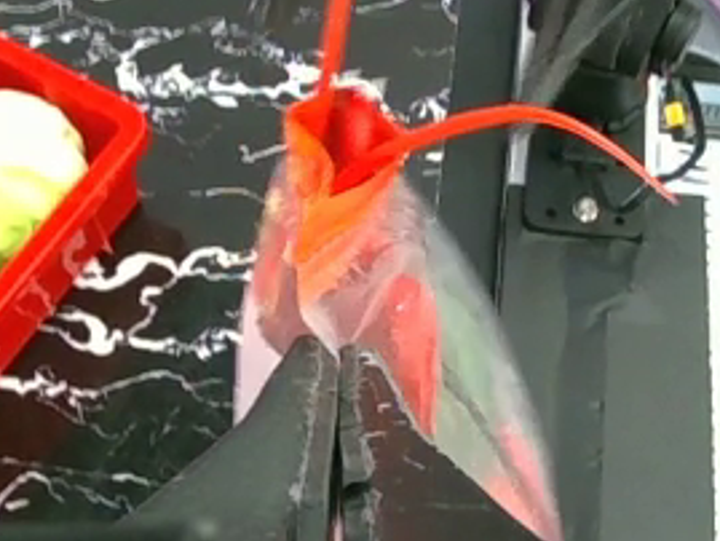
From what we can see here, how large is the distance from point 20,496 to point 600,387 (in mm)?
315

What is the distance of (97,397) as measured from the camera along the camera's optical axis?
1.888ft

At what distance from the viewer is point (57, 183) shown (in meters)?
0.548

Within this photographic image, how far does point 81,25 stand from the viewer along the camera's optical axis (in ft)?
2.280

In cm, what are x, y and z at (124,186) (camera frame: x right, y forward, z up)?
(-13.5, 59.7, 4.9)

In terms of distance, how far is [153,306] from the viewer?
601mm

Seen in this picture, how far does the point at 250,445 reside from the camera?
0.341ft

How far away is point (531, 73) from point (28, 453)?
42.0cm

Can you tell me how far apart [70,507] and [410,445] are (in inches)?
18.96

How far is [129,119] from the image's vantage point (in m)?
0.564

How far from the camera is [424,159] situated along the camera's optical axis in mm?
645

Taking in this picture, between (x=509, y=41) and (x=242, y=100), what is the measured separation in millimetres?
181

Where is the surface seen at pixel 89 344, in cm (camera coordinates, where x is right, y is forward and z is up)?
(-15.3, 59.1, -4.1)

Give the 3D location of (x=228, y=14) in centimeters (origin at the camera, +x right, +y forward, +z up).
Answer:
(-8.9, 69.8, 17.3)

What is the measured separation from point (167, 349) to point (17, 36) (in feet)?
0.844

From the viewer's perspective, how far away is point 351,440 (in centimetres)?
10.7

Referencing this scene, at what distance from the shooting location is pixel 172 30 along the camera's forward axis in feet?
2.269

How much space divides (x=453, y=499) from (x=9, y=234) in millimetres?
493
